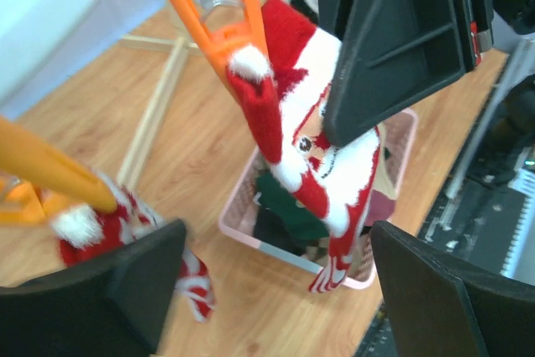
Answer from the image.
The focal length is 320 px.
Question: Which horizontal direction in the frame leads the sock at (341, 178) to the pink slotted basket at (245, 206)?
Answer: Left.

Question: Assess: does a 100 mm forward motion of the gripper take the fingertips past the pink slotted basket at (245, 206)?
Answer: Nope.

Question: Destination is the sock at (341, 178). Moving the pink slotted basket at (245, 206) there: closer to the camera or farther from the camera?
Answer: Closer.

